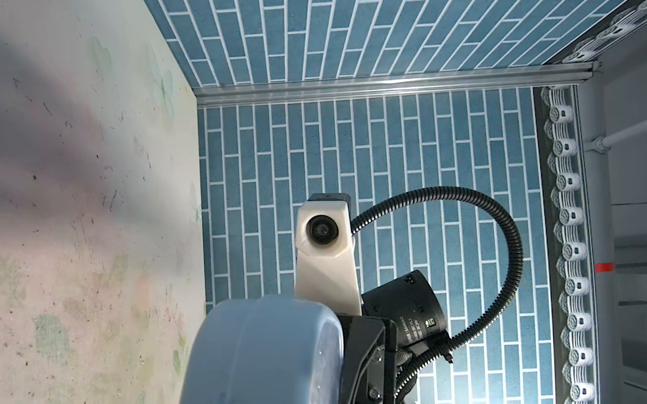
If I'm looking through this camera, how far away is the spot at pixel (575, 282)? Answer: Roughly 0.792 m.
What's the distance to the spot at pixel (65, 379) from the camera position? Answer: Roughly 0.225 m.
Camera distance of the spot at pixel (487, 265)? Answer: Roughly 0.792 m.
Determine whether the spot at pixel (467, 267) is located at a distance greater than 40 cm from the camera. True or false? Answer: True.
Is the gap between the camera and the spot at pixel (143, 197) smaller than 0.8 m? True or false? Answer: True.
